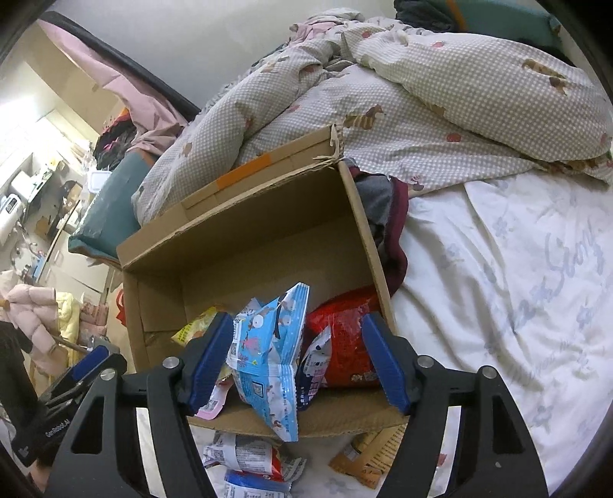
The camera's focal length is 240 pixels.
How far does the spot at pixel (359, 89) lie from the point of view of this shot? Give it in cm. 33.3 cm.
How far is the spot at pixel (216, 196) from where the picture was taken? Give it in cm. 36.8 cm.
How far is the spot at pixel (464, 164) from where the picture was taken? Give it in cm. 23.3 cm.
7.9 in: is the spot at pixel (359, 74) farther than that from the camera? Yes.
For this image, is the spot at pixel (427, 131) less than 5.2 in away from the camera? No.
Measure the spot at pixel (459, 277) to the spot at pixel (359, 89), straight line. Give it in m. 0.352 m.
